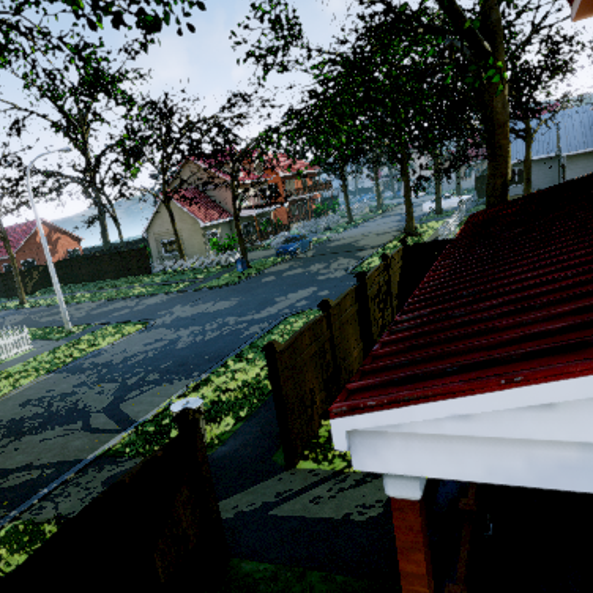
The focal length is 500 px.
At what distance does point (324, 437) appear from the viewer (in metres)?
9.50

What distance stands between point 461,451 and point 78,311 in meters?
32.2

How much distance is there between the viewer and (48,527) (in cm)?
773

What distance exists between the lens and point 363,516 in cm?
693

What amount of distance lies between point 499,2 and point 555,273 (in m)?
6.00

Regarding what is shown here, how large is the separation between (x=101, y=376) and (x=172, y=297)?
1401cm

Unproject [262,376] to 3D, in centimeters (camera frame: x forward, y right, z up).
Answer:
(1333, -95, -216)

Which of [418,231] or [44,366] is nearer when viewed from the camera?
[44,366]

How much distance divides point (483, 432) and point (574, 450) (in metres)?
0.31

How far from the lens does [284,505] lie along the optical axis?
7482mm

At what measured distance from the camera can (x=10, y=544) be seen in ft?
24.3

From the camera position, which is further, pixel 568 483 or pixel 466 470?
pixel 466 470

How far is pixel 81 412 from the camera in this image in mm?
13055

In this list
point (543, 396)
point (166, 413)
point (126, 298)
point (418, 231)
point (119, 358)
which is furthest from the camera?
point (418, 231)

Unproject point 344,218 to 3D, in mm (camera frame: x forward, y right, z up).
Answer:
(67510, 5758, 9778)

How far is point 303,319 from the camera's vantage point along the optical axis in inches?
743

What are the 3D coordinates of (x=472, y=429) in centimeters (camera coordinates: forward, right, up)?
(208, 69, -54)

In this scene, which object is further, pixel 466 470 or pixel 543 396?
pixel 466 470

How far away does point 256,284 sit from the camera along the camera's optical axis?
29.1 m

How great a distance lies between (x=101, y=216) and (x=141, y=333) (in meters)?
41.6

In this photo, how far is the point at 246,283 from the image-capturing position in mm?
30250

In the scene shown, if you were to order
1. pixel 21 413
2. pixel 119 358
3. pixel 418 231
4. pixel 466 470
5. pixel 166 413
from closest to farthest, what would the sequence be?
pixel 466 470 → pixel 166 413 → pixel 21 413 → pixel 119 358 → pixel 418 231

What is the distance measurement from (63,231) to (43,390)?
161 ft
